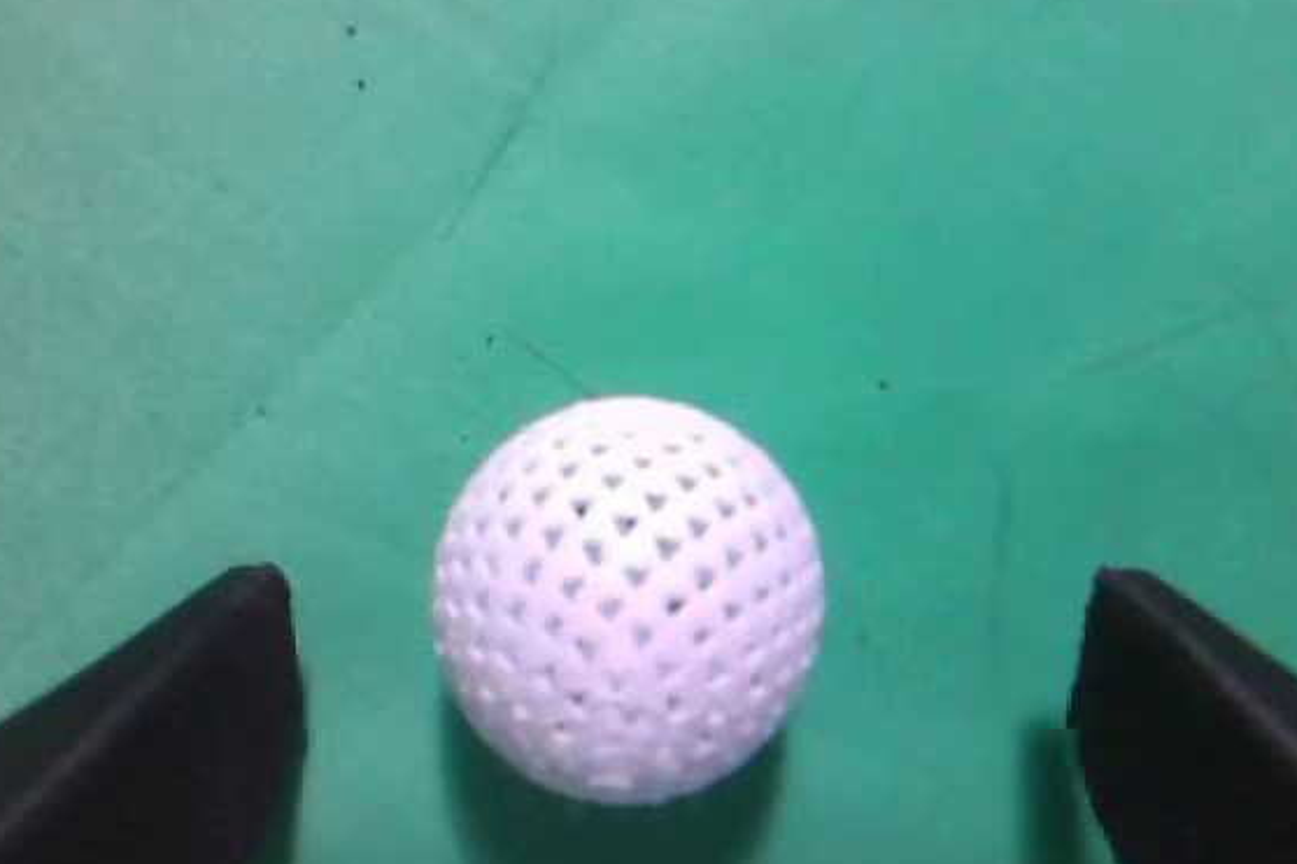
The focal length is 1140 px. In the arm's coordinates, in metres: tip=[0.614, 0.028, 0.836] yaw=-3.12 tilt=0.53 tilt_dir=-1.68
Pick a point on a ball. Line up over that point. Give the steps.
Ball: pixel (632, 595)
Where the gripper would land: (697, 657)
Error right in the picture ≈ -0.008 m
Error up in the picture ≈ 0.007 m
Picture right, in the arm's axes = (cos(yaw), sin(yaw)) = (cos(-3.12), sin(-3.12)) = (-1.000, -0.022)
Picture up, in the arm's axes = (-sin(yaw), cos(yaw)) = (0.022, -1.000)
Move = error right × picture right + error up × picture up = -0.008 × (-1.000, -0.022) + 0.007 × (0.022, -1.000) = (0.008, -0.007) m
Target = tip + move = (0.614, 0.028) + (0.008, -0.007) = (0.622, 0.021) m
Distance to move = √(0.008² + (-0.007)²) = 0.011 m
Lined up before moving (within 0.02 m)? 0.011 < 0.02, so yes
